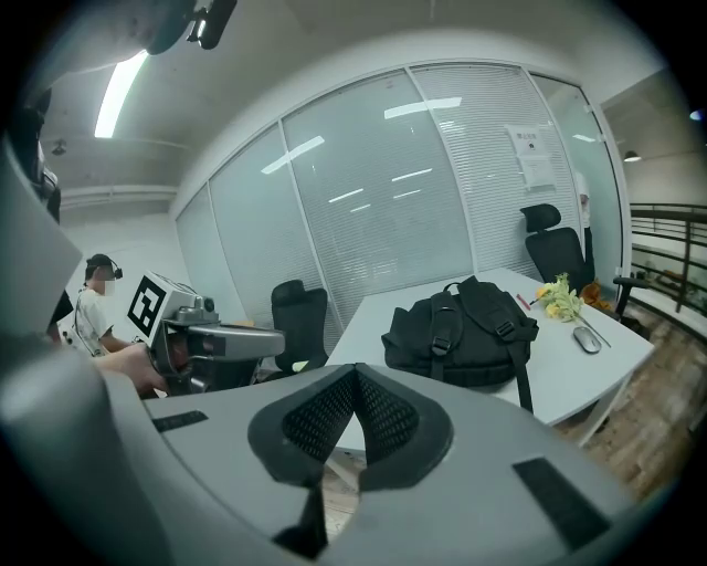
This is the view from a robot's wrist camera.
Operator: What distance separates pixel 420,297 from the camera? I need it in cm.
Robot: 91.4
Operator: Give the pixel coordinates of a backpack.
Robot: 460,331
